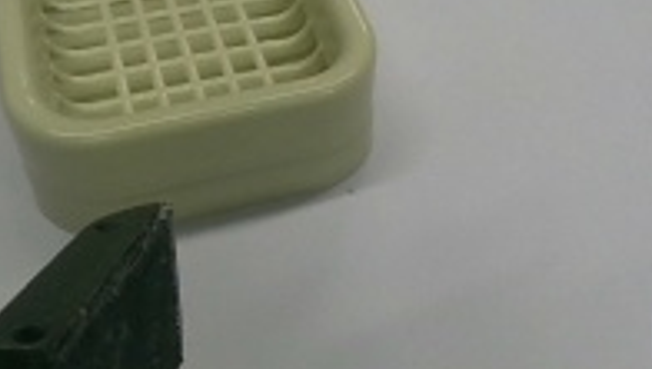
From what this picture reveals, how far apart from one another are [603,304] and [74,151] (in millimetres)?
123

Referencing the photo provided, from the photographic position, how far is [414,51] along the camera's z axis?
0.711ft

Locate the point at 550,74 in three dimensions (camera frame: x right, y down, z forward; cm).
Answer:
(6.7, -3.2, 21.3)

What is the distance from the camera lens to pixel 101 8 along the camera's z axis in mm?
198

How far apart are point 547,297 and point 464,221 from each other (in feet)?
0.090

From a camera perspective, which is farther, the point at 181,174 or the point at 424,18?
the point at 424,18

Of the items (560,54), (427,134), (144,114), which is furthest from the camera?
(560,54)

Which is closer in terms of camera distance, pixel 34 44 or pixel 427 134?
pixel 34 44

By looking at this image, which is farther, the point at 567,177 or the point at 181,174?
the point at 567,177

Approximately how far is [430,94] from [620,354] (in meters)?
0.087

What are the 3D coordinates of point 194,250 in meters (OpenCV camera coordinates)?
(-0.031, 0.016, 0.172)

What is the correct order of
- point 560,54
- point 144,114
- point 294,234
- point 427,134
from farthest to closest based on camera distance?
point 560,54 > point 427,134 > point 294,234 > point 144,114

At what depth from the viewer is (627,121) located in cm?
20.3

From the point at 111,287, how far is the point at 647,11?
212mm

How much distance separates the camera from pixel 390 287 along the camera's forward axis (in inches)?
6.60

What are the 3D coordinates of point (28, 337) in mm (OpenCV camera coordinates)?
(-29, 15, 70)

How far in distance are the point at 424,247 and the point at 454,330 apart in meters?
0.022

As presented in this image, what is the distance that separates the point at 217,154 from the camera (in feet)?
0.535

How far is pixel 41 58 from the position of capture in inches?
6.80

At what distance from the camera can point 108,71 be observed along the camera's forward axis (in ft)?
0.600

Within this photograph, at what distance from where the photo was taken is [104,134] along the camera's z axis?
15.1cm

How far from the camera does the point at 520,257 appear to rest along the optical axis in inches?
6.84
